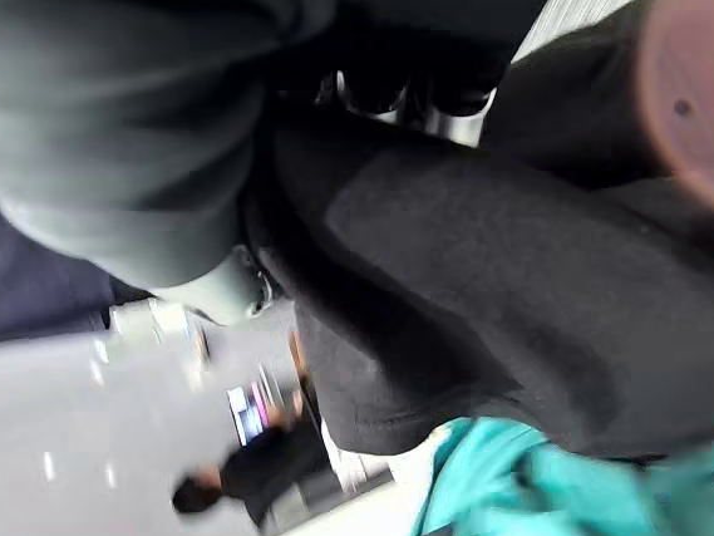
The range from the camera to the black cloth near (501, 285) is 7 centimeters.
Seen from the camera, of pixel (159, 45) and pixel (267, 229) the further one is pixel (267, 229).
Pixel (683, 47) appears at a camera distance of 10 centimeters.
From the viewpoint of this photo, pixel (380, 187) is 7 centimeters away.
